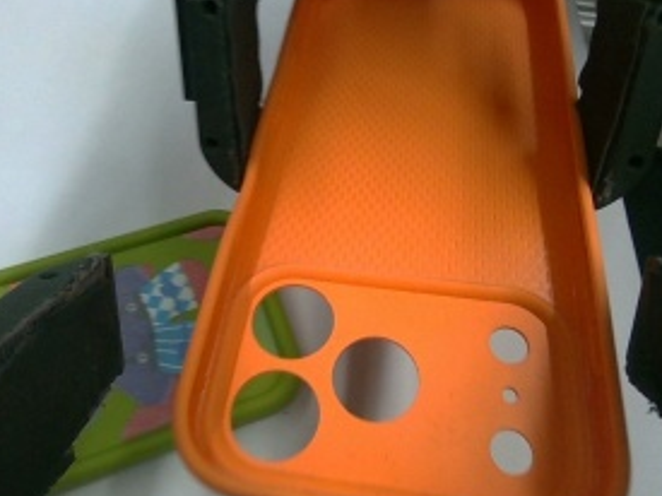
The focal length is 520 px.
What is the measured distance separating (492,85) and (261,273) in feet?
0.27

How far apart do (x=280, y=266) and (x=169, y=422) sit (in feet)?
0.24

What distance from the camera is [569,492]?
91 millimetres

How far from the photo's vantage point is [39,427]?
66 mm

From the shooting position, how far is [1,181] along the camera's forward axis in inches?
8.15

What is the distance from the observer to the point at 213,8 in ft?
0.34

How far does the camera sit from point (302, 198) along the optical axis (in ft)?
0.41

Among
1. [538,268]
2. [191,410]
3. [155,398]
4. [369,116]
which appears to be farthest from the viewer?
[155,398]

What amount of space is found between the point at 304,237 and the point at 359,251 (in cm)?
1.3

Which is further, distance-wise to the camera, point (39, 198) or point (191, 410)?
point (39, 198)

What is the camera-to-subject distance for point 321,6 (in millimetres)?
158

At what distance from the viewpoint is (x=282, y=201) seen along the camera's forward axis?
0.12 m

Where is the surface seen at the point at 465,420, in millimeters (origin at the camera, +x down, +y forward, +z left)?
(33, 100, -26)

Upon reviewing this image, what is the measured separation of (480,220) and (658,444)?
117 millimetres

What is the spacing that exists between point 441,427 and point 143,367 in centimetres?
10.4

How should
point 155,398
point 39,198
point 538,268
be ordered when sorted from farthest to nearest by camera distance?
point 39,198 > point 155,398 > point 538,268

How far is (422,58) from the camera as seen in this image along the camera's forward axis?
0.15 meters

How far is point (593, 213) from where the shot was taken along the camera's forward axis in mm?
108

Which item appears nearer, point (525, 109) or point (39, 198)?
point (525, 109)

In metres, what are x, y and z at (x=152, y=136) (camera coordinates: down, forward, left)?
(-0.048, 0.221, 0.076)

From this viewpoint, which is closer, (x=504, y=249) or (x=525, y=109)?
(x=504, y=249)

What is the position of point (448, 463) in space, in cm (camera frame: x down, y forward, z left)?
(3.9, 9.6, -2.1)

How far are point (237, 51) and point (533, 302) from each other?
3.21 inches
